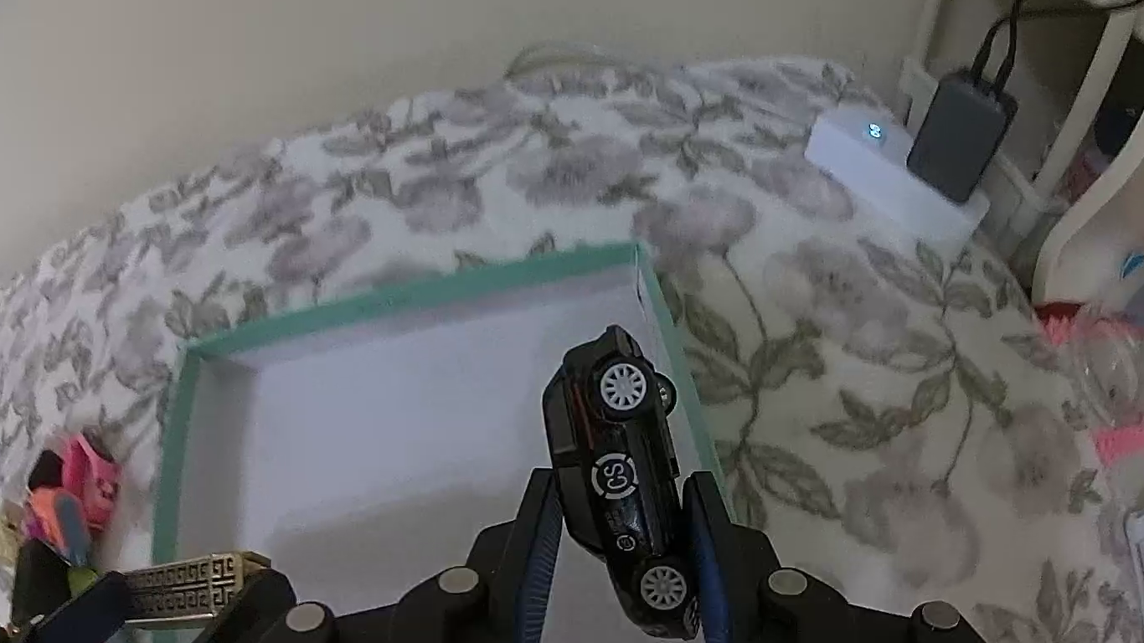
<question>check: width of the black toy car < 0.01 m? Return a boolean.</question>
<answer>False</answer>
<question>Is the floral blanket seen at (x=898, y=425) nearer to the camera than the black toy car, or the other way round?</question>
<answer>The black toy car.</answer>
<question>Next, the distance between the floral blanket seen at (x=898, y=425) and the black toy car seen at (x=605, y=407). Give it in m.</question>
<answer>About 0.156 m.</answer>
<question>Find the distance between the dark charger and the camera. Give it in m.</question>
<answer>About 0.197 m.</answer>
